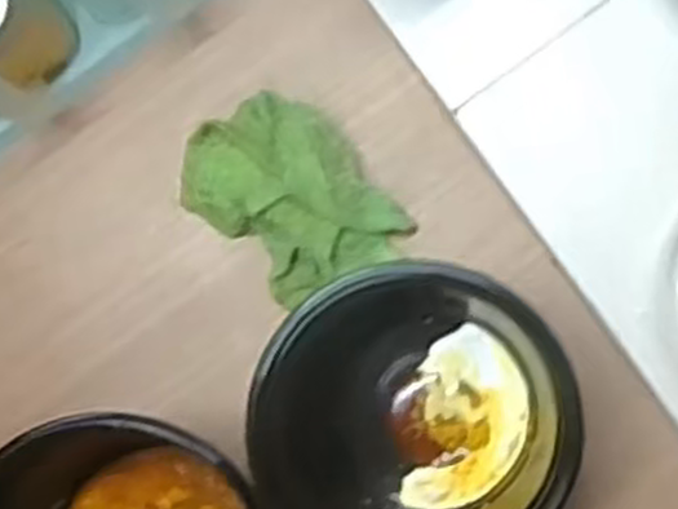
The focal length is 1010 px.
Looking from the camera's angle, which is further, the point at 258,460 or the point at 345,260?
the point at 345,260

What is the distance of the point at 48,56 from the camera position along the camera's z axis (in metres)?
0.624

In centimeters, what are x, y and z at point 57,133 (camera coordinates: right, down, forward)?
(-15.5, -6.8, 63.3)

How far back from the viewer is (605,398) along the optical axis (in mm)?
581

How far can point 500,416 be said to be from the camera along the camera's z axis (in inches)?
22.96

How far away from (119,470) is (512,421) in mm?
227

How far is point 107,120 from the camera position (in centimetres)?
63.5

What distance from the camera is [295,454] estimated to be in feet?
1.812

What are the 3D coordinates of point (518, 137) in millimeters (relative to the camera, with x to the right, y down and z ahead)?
(104, -68, 587)

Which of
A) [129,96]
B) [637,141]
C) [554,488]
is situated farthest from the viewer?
[129,96]

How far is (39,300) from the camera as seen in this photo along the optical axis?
649 mm

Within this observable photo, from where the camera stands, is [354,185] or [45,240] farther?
[45,240]

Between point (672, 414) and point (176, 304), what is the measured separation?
302mm

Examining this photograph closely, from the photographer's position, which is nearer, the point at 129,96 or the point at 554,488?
the point at 554,488

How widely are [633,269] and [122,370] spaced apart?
12.14 inches

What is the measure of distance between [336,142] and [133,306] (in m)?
0.158

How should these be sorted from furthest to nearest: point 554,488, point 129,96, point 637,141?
point 129,96, point 637,141, point 554,488

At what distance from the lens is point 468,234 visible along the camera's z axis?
0.605m

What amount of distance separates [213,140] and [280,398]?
0.154 metres

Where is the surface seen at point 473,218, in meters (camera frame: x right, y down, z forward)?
(0.080, -0.021, 0.602)

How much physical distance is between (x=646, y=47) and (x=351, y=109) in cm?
17.8

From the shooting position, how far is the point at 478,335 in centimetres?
59.5

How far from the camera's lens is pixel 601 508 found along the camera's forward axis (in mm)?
584
